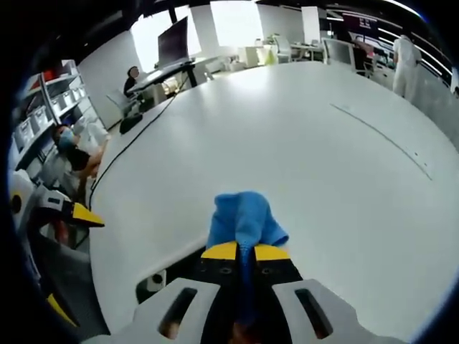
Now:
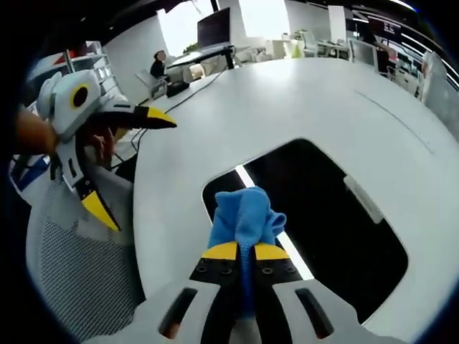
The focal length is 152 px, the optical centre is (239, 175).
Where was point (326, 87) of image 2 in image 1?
[296, 105]
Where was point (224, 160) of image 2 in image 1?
[154, 250]
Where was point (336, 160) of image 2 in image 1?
[295, 252]
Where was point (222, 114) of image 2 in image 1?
[159, 170]
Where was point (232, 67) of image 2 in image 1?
[194, 85]
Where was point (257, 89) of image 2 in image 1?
[207, 121]
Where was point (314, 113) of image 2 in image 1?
[274, 160]
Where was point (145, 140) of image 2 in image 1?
[96, 198]
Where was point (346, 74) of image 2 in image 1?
[321, 80]
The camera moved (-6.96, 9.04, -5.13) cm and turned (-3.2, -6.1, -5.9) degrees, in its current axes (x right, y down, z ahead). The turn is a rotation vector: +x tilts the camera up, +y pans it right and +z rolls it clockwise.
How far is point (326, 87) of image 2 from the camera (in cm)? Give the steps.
In image 1: (296, 105)
Lens distortion: too large to triangulate
Estimated depth ≈ 31.5 cm
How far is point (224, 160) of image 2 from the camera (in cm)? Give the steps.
In image 1: (154, 250)
Lens distortion: too large to triangulate
Estimated depth ≈ 20.6 cm
